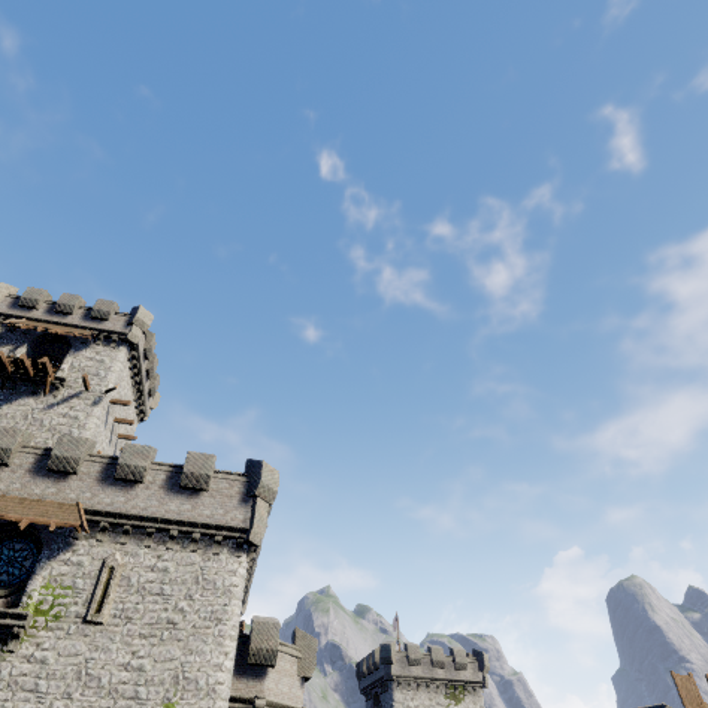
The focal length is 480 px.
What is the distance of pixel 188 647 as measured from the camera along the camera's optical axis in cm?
1787

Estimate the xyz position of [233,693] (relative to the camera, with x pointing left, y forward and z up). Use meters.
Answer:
(5.53, 20.59, -15.58)

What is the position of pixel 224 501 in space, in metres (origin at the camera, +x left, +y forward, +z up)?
(6.22, 21.97, -7.11)

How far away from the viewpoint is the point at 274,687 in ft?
70.9

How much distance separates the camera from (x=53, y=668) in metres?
16.2

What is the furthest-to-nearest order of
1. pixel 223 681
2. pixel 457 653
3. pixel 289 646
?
pixel 457 653
pixel 289 646
pixel 223 681

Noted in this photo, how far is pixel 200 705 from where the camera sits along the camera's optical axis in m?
16.7

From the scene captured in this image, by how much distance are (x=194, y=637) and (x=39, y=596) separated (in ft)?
21.0

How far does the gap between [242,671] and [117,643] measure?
22.0ft

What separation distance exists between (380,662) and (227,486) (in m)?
38.6

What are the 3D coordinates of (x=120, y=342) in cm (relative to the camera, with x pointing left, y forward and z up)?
(1738, 3413, 66)

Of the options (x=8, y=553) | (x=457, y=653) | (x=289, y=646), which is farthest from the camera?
(x=457, y=653)

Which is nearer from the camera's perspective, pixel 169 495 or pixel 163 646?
pixel 163 646

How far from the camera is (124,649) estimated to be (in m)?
17.3

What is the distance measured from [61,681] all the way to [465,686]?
4477 centimetres

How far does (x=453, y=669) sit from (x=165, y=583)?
41.7 metres

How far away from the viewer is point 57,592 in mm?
17922

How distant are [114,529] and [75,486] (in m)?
2.75

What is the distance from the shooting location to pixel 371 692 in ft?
169

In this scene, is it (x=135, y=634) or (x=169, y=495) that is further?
(x=169, y=495)

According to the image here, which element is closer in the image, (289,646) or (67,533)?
(67,533)

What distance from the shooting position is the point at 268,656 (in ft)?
70.6

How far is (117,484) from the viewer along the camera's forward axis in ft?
69.4
